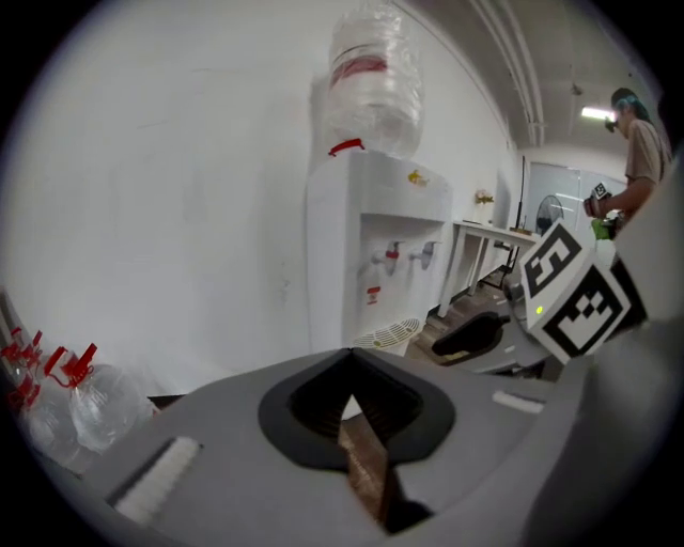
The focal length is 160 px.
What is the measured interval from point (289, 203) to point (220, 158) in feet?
0.734

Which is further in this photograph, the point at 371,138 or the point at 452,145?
the point at 452,145

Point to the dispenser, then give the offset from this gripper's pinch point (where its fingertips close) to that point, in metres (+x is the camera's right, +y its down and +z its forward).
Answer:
(374, 258), offset (0.053, -0.080, 0.210)

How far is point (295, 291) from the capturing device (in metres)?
0.530

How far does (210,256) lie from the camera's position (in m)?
0.368

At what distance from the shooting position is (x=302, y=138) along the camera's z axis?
1.239 ft

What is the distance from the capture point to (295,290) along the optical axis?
1.735ft

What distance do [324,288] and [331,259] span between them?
0.095m

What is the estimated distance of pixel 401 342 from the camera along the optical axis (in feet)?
1.211

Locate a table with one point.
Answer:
(492, 230)

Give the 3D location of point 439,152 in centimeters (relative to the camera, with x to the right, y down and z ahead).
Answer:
(50.5, -63.3, 66.2)

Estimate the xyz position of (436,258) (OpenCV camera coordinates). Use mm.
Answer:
(238, -34, 382)

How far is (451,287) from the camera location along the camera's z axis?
1.066 m

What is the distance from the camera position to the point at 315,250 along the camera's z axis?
1.333 feet

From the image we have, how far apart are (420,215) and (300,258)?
0.366 meters

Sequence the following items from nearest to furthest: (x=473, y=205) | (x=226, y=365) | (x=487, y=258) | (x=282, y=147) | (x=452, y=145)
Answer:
(x=282, y=147) → (x=226, y=365) → (x=452, y=145) → (x=473, y=205) → (x=487, y=258)

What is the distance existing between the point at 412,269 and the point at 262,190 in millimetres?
449

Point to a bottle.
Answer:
(374,76)

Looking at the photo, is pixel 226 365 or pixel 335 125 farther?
pixel 226 365

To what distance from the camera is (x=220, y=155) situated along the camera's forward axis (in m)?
0.294
